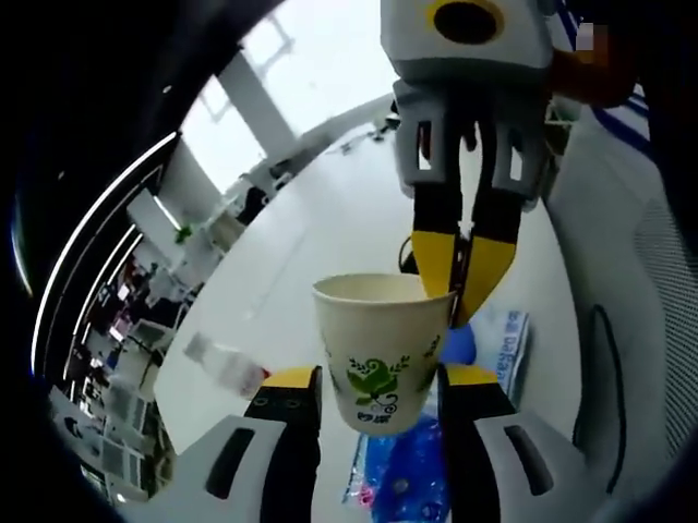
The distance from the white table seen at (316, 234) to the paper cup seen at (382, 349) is 536 millimeters.
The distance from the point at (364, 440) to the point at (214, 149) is 4293 millimeters.
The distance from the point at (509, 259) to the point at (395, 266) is 286 millimeters.
